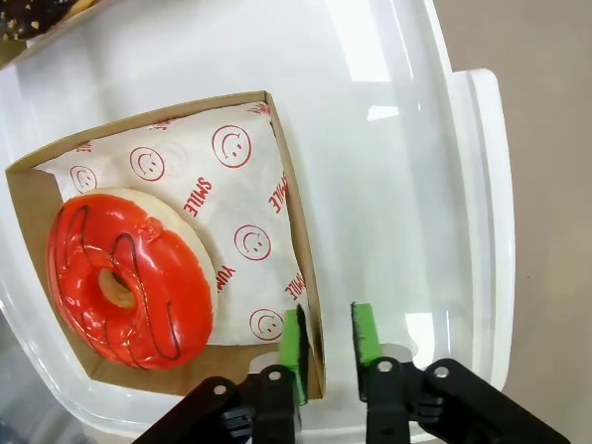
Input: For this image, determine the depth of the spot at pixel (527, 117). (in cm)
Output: 13.5 cm.
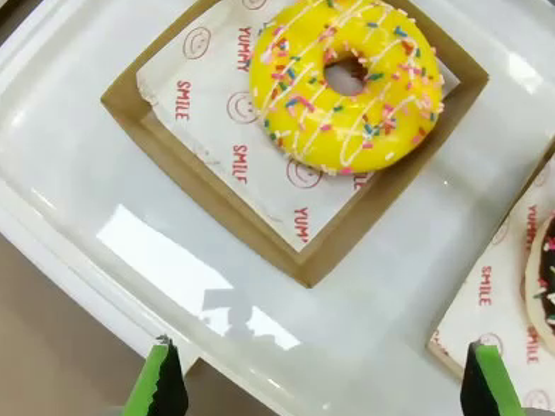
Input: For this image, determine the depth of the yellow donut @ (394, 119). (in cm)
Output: 22.7 cm.
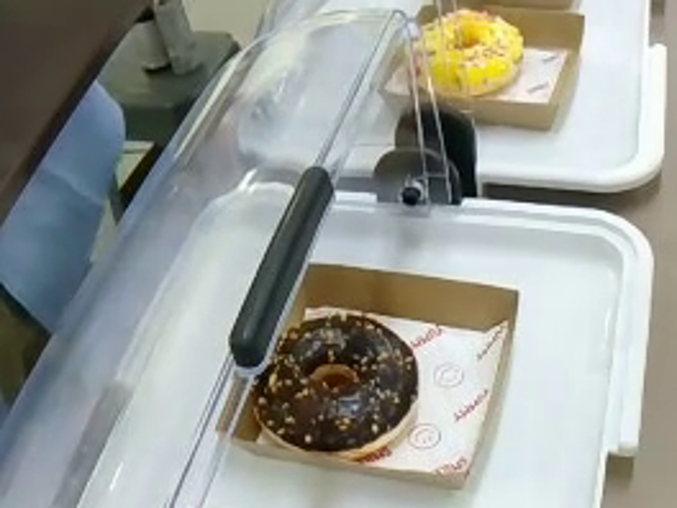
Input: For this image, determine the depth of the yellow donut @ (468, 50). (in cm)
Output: 75.5 cm.
